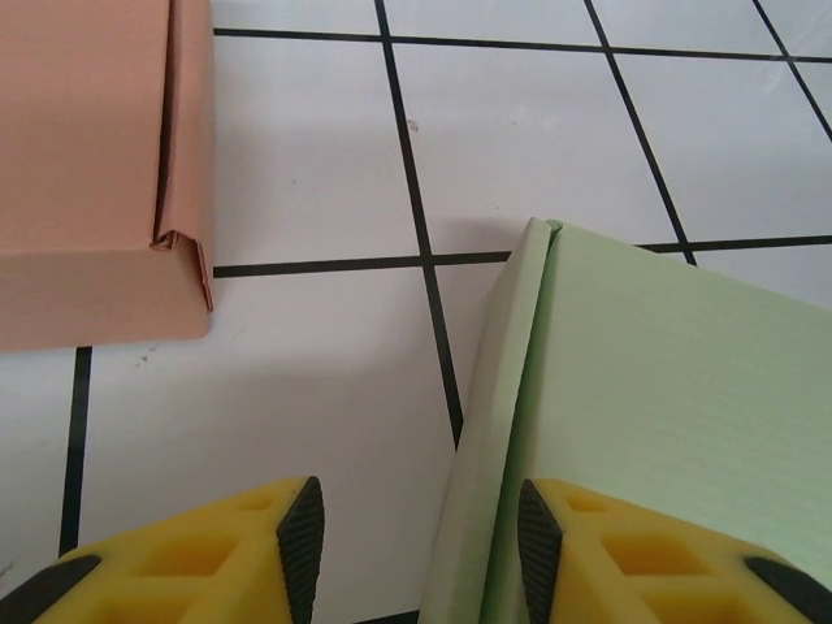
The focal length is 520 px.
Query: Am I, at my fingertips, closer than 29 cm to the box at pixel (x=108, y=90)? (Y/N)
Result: Y
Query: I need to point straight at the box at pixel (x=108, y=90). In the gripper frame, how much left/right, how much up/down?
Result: left: 7.5 cm; up: 6.6 cm
